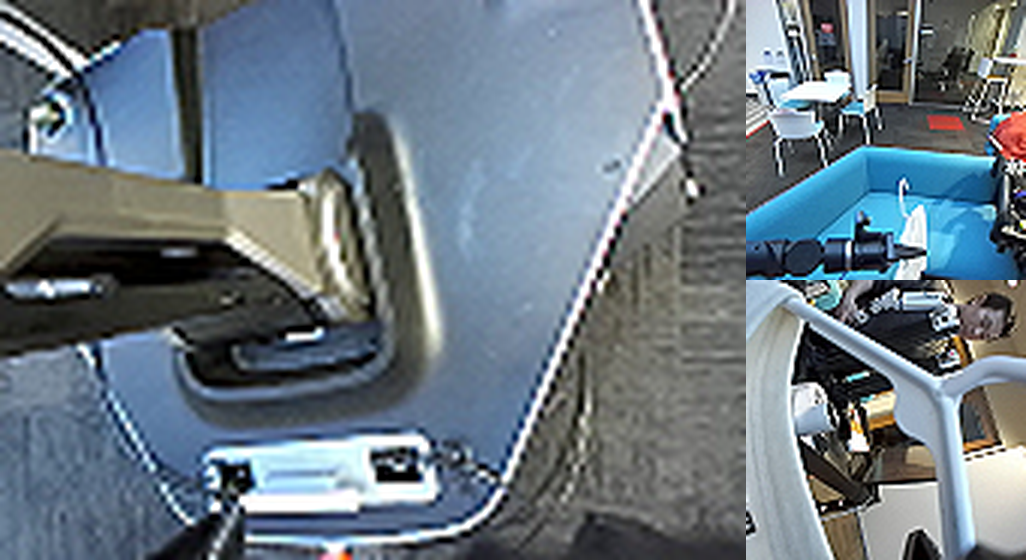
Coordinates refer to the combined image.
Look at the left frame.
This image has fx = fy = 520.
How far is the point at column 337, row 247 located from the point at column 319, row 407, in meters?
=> 0.160m
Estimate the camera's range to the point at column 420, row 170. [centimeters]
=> 45.0cm
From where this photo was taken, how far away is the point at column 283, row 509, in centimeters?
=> 43.7cm
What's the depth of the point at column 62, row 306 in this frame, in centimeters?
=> 20.1cm
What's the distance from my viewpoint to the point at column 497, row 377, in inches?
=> 16.5in
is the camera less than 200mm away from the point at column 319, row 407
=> No
